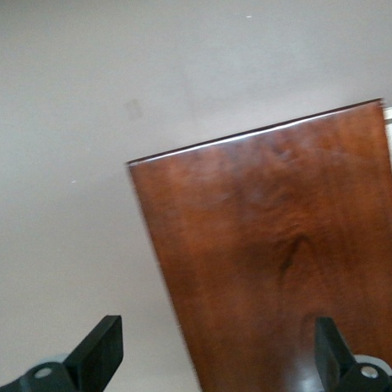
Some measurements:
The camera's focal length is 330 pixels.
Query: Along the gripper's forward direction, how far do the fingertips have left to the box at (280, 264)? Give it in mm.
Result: Looks like 176 millimeters.
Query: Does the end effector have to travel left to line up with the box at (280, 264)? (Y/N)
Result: N.
